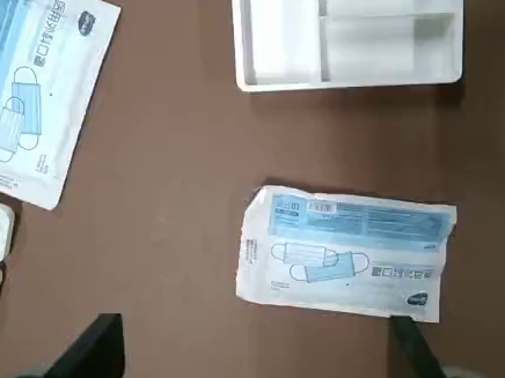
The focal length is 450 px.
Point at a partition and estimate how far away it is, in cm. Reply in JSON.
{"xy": [346, 12], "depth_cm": 48.8}
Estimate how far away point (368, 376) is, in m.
0.557
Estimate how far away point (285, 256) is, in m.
0.520
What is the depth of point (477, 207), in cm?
52.1
